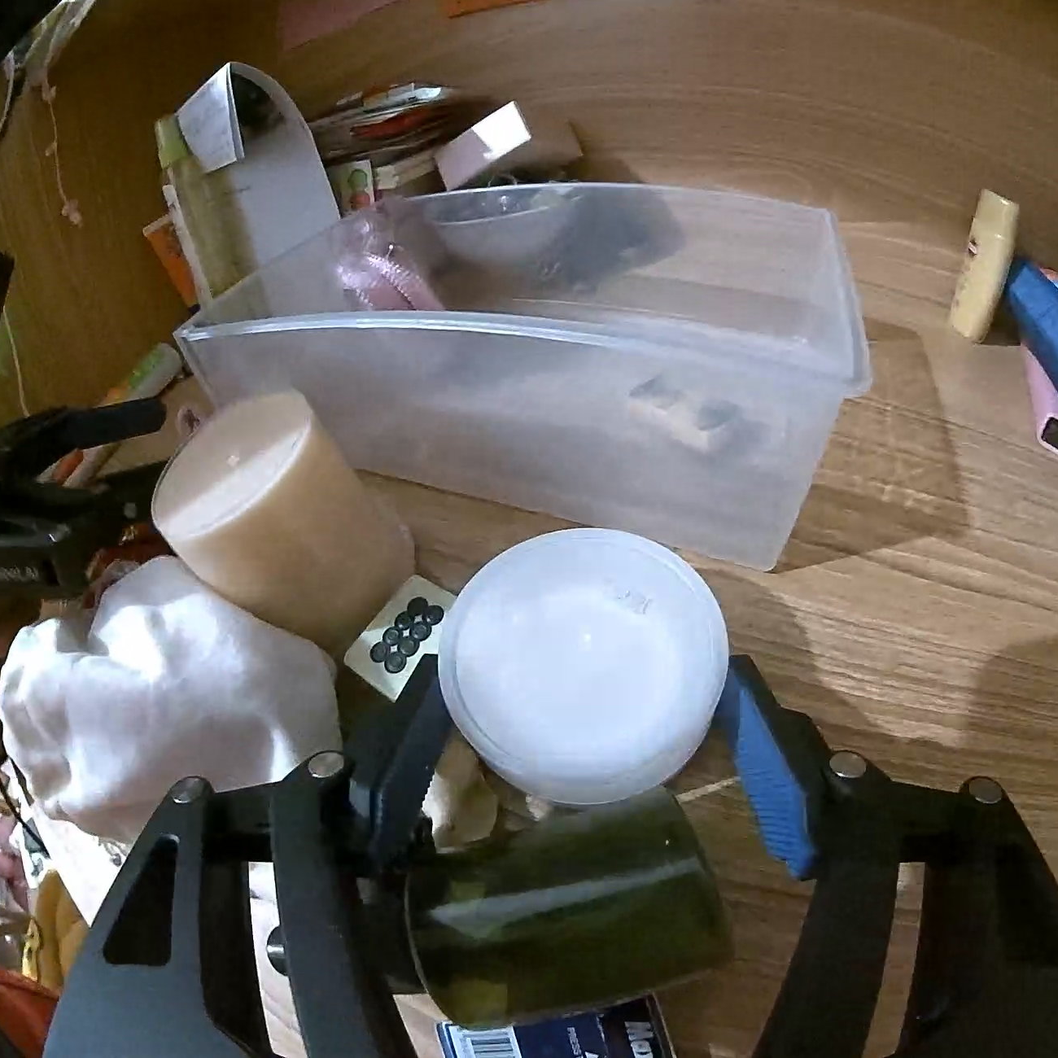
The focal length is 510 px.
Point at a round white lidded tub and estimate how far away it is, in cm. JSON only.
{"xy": [583, 660], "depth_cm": 10.7}
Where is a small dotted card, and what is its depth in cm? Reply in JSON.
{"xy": [400, 636], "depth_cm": 12.5}
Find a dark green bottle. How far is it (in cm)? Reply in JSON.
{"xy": [566, 904], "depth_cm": 6.7}
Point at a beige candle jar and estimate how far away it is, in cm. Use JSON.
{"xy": [281, 513], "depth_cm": 9.9}
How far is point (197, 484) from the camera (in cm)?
9.9
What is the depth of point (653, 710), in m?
0.10
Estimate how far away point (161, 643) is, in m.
0.09
